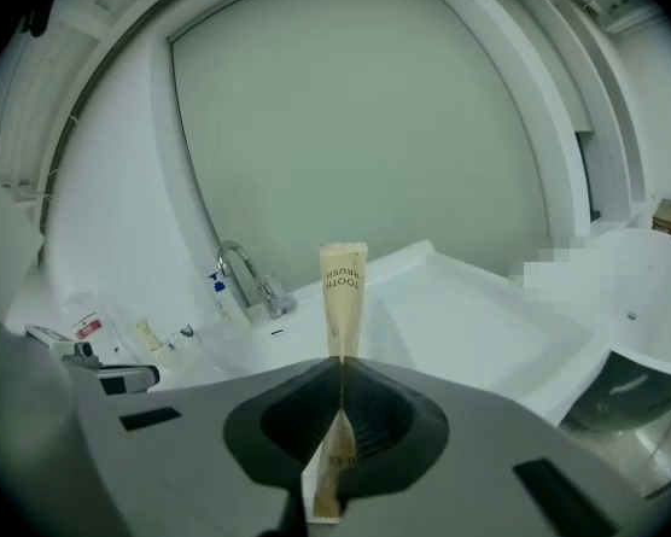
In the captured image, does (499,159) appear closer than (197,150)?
Yes

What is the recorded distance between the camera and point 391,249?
2.161 ft

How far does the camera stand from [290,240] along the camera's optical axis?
674mm

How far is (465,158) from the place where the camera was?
1.787 ft

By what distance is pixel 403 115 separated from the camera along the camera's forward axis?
0.524m

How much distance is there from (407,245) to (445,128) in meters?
0.494

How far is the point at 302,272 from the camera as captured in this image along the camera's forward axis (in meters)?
0.704

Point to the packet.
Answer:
(340, 289)

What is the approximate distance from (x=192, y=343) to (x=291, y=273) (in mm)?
462

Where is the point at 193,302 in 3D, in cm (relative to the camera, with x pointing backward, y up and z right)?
(-59.1, -12.7, -53.4)

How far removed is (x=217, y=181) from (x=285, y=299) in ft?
1.864

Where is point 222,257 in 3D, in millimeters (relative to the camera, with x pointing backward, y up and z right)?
(-366, 23, -247)

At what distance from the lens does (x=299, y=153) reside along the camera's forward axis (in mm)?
589

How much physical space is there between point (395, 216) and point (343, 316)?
1.934 feet

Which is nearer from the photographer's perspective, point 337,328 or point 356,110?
point 337,328

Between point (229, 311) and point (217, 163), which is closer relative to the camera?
point (229, 311)

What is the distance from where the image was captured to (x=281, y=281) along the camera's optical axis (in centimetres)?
71.9

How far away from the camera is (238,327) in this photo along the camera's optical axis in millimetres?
504
